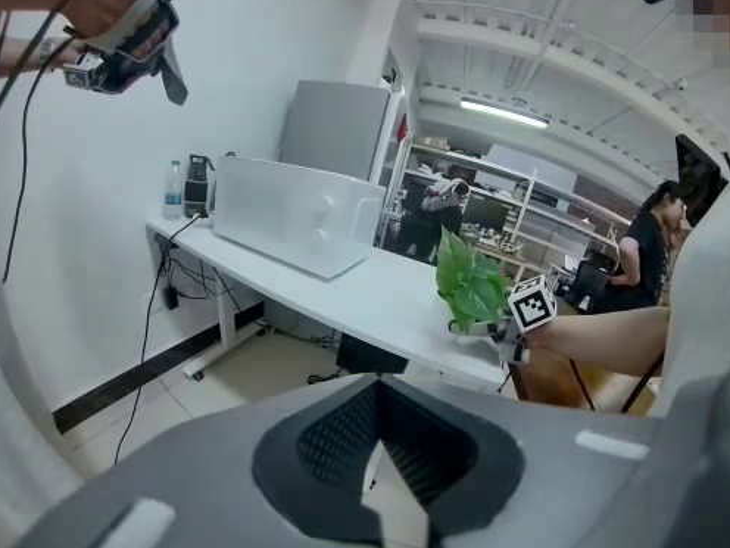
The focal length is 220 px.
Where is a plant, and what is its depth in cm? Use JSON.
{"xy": [473, 280], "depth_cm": 35.6}
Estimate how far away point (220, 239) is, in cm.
60.3
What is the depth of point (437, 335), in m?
0.447
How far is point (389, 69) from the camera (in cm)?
150.7
